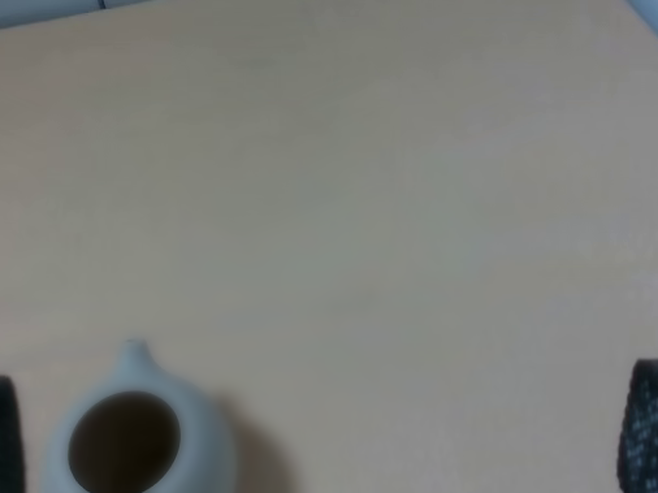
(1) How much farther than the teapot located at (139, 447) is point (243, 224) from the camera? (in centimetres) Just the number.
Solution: 11.4
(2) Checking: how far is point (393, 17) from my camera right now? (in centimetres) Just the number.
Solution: 62.1
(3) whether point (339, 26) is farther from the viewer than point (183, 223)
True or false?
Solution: True.
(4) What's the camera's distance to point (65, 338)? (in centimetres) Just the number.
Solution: 44.8
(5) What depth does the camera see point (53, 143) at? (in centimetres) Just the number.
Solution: 54.7
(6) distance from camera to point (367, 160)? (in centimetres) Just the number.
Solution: 52.7
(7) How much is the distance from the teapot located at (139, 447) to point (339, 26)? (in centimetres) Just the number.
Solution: 37.0
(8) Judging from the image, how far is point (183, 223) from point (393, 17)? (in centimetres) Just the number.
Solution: 25.0
